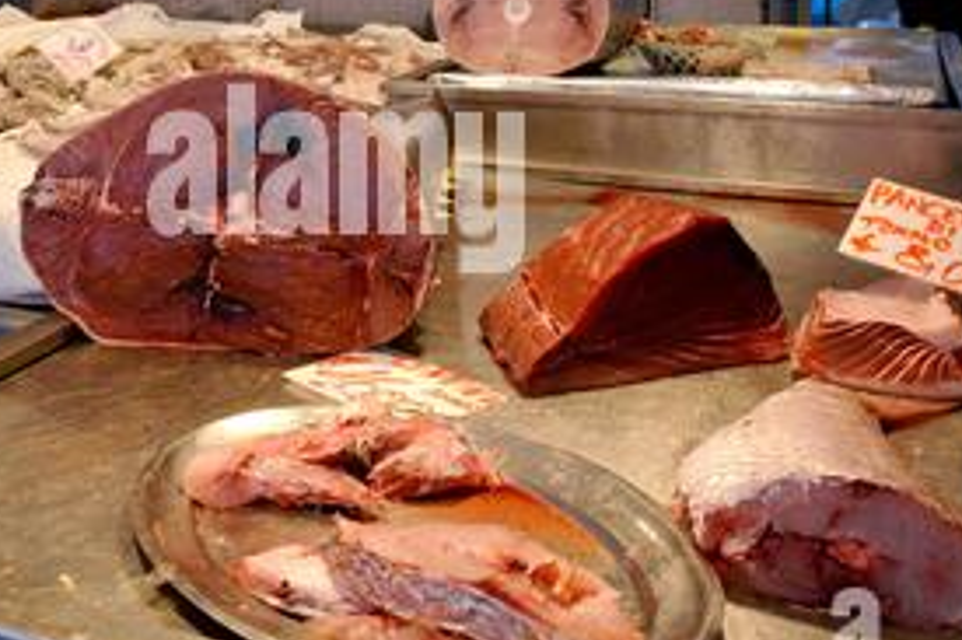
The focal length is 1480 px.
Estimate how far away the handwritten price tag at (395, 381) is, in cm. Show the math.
Endpoints: (284, 378), (502, 394)
Actual size ≈ 27.7 cm
Size in the image = √((502 - 284)² + (394 - 378)²) = 219 px
Depth = focal length × actual size / size in the image = 1480 × 27.7 / 219 = 187.2 cm
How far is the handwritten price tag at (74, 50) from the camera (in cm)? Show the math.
Endpoints: (53, 69), (105, 29)
Actual size ≈ 15.8 cm
Size in the image = √((105 - 53)² + (69 - 29)²) = 66 px
Depth = focal length × actual size / size in the image = 1480 × 15.8 / 66 = 354.3 cm
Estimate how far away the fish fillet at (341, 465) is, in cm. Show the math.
Endpoints: (183, 471), (503, 478)
Actual size ≈ 32.3 cm
Size in the image = √((503 - 183)² + (478 - 471)²) = 320 px
Depth = focal length × actual size / size in the image = 1480 × 32.3 / 320 = 149.4 cm
